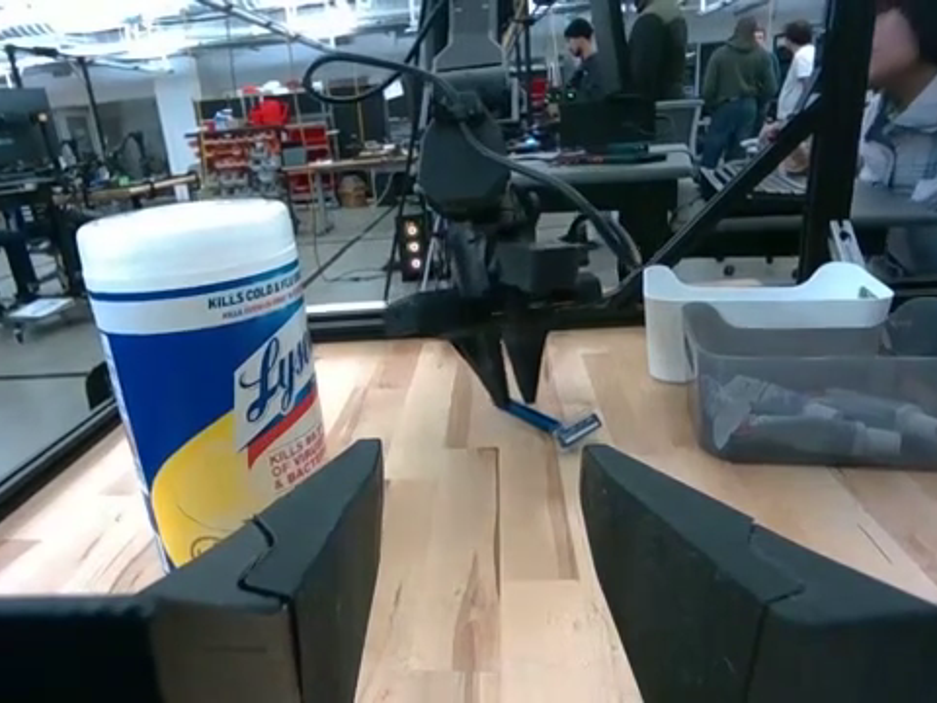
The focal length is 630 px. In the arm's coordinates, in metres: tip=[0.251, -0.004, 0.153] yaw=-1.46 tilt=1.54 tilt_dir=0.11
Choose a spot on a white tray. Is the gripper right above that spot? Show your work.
White tray: at (834, 311)
Where the gripper would land: below the image
Gap right in the image ≈ 0.267 m
Gap up in the image ≈ 0.325 m
Image right, in the arm's axes = (cos(yaw), sin(yaw)) = (cos(-1.46), sin(-1.46)) = (0.111, -0.994)
Image up, in the arm's axes = (-sin(yaw), cos(yaw)) = (0.994, 0.111)
Move = gap right · image right + gap up · image up = 0.267 · (0.111, -0.994) + 0.325 · (0.994, 0.111) = (0.353, -0.229) m
New position = tip + move = (0.251, -0.004) + (0.353, -0.229) = (0.604, -0.233) m
Length of the move = √(0.353² + (-0.229)²) = 0.421 m
Lined up (within 0.02 m)? 0.421 ≥ 0.02, so no
